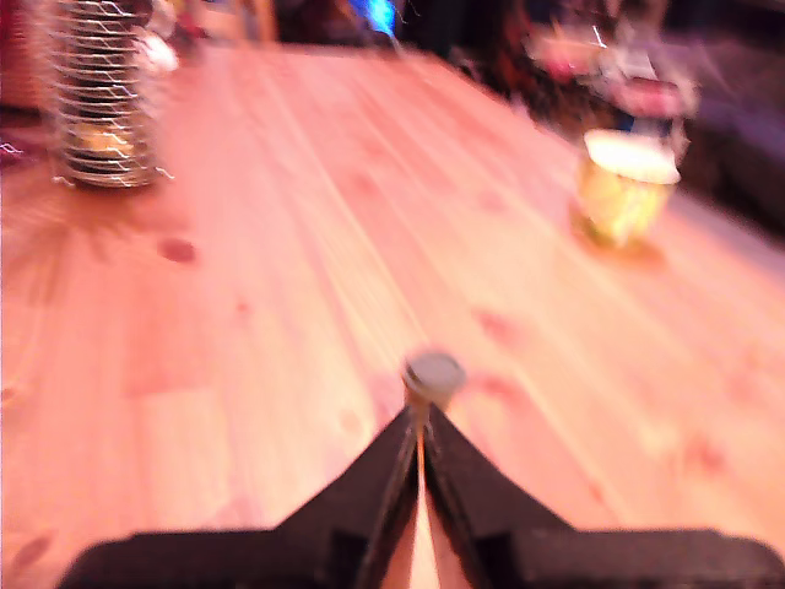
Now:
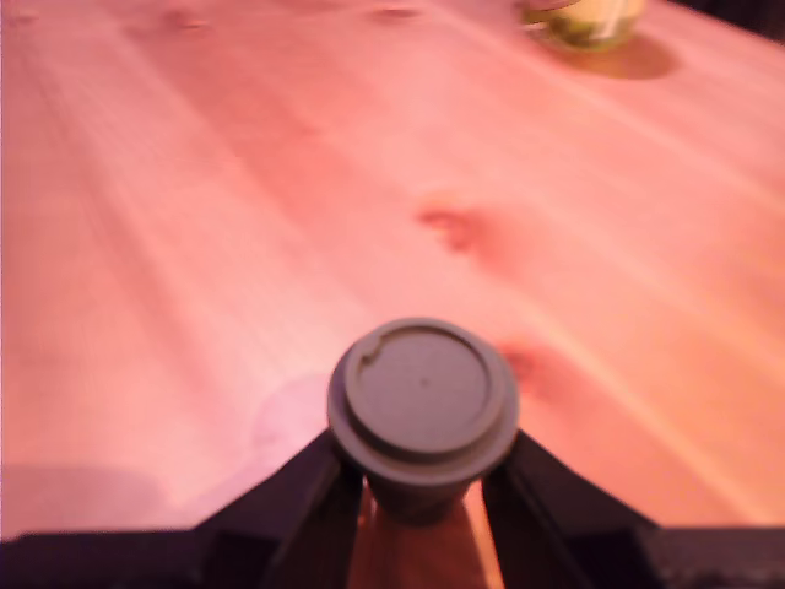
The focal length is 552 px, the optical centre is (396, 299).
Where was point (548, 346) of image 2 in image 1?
[518, 384]
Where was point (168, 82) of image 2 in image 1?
[358, 221]
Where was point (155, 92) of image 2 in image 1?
[350, 224]
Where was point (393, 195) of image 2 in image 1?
[462, 301]
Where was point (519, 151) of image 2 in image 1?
[539, 296]
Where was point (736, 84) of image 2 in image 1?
[699, 288]
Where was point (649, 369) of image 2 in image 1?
[564, 405]
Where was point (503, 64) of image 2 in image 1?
[550, 247]
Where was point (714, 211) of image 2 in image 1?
[640, 351]
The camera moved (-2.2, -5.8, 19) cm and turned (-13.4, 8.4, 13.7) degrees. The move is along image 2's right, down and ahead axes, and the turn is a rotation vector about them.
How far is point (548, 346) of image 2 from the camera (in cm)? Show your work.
In image 1: (518, 384)
Lens distortion: small
With the camera's turn undone = (518, 384) rotated by (13.4, -8.4, -13.7) degrees = (436, 234)
Parallax in x = 436 - 548 = -112 px
Pixels from centre = 436 - 396 = 40 px
Depth = (focal length · move right - pixels from centre · move ahead) / parallax = (552 · (-2.2) - 40 · 19) / (-112) = (-1214.4 - 760) / (-112) = -1974.4 / (-112) = 17.6 cm
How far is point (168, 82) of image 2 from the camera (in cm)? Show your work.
In image 1: (358, 221)
Lens distortion: small
With the camera's turn undone = (358, 221) rotated by (13.4, -8.4, -13.7) degrees = (235, 102)
Parallax in x = 235 - 168 = 67 px
Pixels from centre = 235 - 396 = -161 px
Depth = (focal length · move right - pixels from centre · move ahead) / parallax = (552 · (-2.2) - (-161) · 19) / 67 = (-1214.4 - (-3059)) / 67 = 1844.6 / 67 = 27.5 cm
